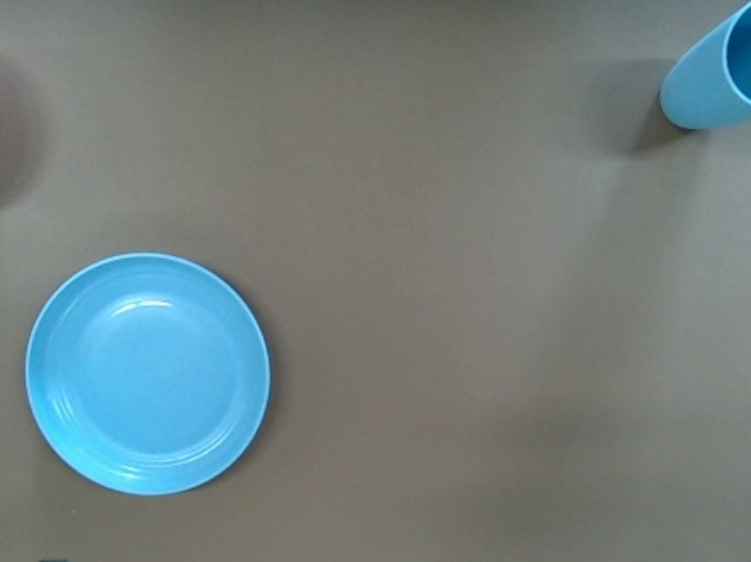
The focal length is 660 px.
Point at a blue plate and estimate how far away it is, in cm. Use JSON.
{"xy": [146, 372], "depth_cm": 54.9}
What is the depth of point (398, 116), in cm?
53.7
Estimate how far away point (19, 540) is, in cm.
56.5
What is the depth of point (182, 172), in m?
0.54
